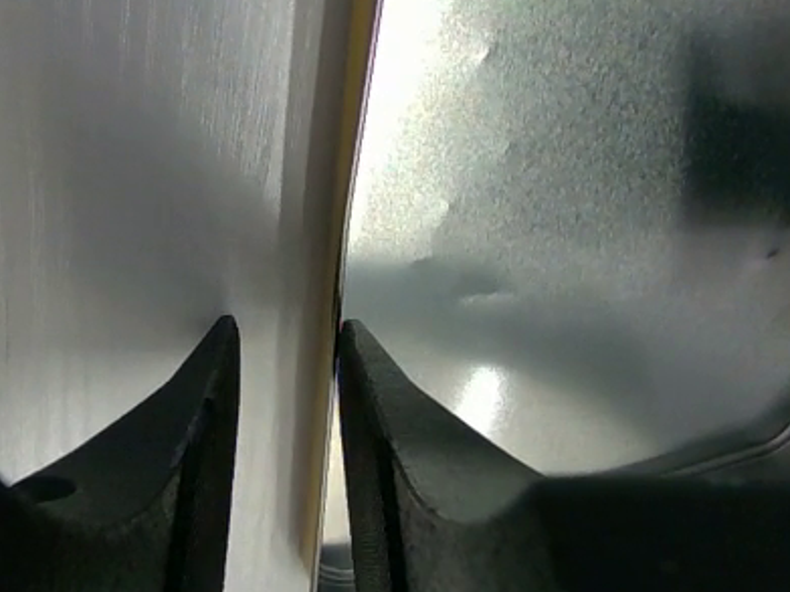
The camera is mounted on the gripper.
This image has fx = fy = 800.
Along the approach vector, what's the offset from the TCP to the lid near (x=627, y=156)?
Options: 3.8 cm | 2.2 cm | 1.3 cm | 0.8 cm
3.8 cm
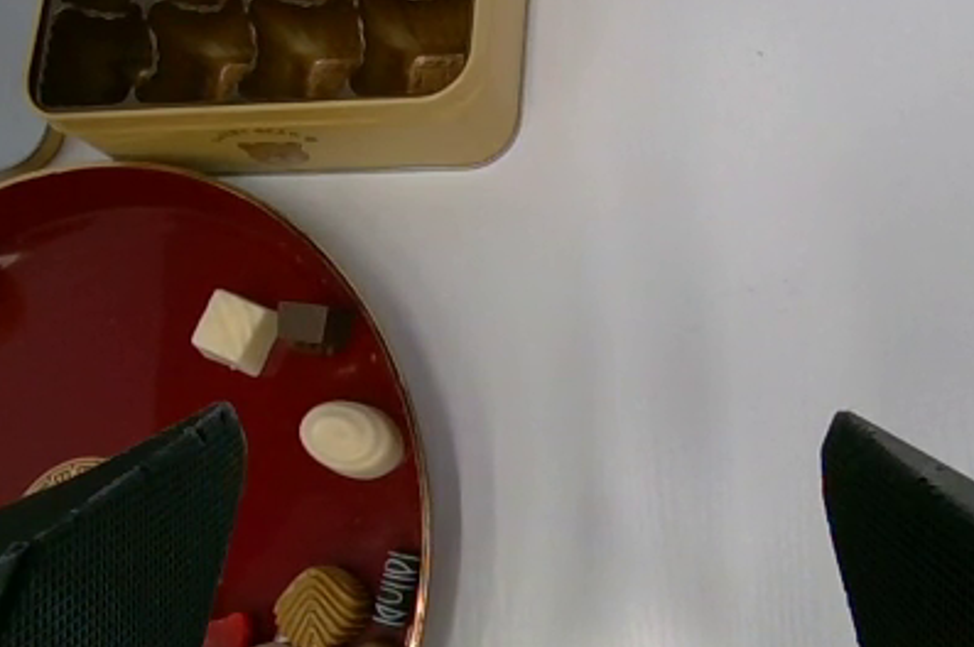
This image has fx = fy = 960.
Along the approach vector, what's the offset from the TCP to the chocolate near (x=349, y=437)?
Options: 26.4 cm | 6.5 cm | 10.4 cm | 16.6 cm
10.4 cm
